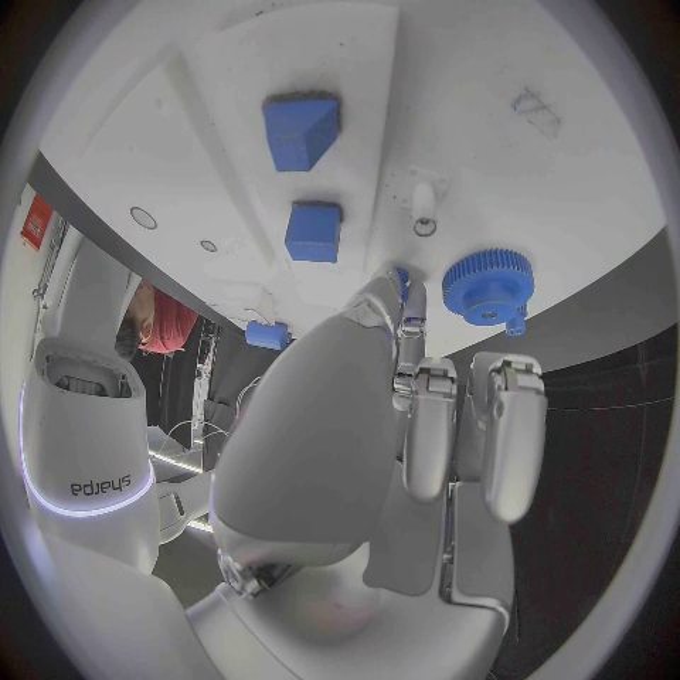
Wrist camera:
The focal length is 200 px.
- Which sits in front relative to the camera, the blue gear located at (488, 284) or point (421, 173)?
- Point (421, 173).
